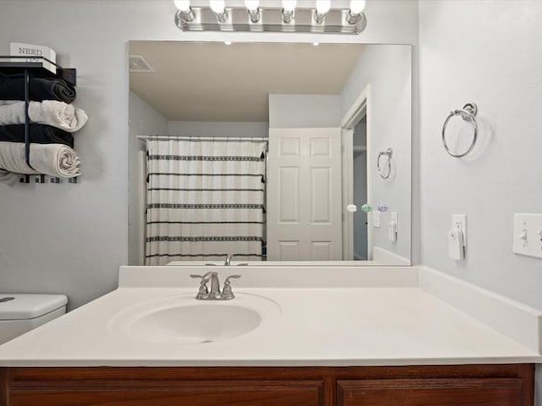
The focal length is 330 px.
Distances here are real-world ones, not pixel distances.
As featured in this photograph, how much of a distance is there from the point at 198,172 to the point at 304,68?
659 mm

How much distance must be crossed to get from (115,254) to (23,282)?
390 millimetres

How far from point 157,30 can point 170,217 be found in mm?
807

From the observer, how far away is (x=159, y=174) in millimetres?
1481

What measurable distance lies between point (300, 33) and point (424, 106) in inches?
24.4

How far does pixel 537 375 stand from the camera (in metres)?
0.78

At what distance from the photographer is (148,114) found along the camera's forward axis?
1.48 m

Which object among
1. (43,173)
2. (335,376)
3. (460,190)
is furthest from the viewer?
(43,173)

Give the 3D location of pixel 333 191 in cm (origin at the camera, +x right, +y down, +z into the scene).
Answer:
(28, -5, 148)

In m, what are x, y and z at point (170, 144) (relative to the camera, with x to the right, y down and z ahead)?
(-0.44, -0.26, 1.48)

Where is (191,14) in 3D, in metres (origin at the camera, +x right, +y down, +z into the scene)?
(-0.33, -0.78, 1.39)

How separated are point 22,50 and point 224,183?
0.96 metres

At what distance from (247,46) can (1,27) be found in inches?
40.5

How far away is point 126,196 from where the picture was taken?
4.78 feet

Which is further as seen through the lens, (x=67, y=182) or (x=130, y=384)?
(x=67, y=182)

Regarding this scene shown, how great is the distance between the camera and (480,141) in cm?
99

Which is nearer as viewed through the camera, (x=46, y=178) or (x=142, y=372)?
(x=142, y=372)

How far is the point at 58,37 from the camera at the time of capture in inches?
56.6

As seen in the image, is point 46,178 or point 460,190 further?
point 46,178

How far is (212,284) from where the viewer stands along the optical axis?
129 centimetres

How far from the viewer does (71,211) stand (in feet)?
4.76

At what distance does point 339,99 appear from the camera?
1.48 meters

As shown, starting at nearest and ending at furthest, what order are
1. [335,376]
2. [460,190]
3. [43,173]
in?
[335,376] → [460,190] → [43,173]
